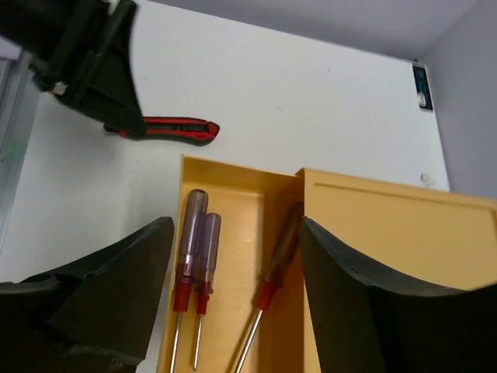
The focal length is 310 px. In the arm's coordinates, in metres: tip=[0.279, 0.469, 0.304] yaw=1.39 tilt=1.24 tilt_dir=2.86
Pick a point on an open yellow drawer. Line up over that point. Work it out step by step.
Open yellow drawer: pixel (233, 169)
Going straight down, the gripper lands at: (200, 254)
Gap right in the image: about 0.019 m
Gap up in the image: about 0.068 m
Image right, in the arm's axes = (cos(yaw), sin(yaw)) = (cos(1.39), sin(1.39)) = (0.180, 0.984)
Image up, in the arm's axes = (-sin(yaw), cos(yaw)) = (-0.984, 0.180)
Move = gap right * image right + gap up * image up = 0.019 * (0.180, 0.984) + 0.068 * (-0.984, 0.180) = (-0.063, 0.031) m
New position = tip + move = (0.279, 0.469) + (-0.063, 0.031) = (0.216, 0.500) m
Length of the move = sqrt((-0.063)^2 + 0.031^2) = 0.070 m
Lined up before the move (within 0.02 m)? 0.070 >= 0.02, so no
